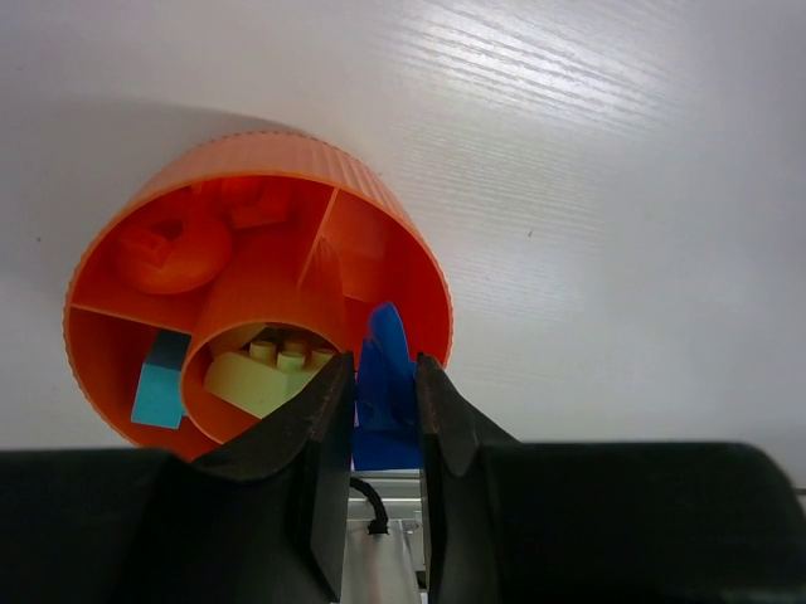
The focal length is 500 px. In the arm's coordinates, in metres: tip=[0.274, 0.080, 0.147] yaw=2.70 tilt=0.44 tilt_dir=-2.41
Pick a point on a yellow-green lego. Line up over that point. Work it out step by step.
Yellow-green lego: pixel (258, 380)
Spot straight below the gripper: (385, 364)
Error right in the image ≈ -0.042 m
Error up in the image ≈ -0.017 m
Image right, in the arm's axes = (cos(yaw), sin(yaw)) = (cos(2.70), sin(2.70)) = (-0.904, 0.427)
Image up, in the arm's axes = (-sin(yaw), cos(yaw)) = (-0.427, -0.904)
Move = error right × image right + error up × image up = -0.042 × (-0.904, 0.427) + (-0.017) × (-0.427, -0.904) = (0.045, -0.003) m
Target = tip + move = (0.274, 0.080) + (0.045, -0.003) = (0.319, 0.077) m
Distance to move = √(0.045² + (-0.003)²) = 0.045 m
Already lined up (within 0.02 m)? 0.045 ≥ 0.02, so no
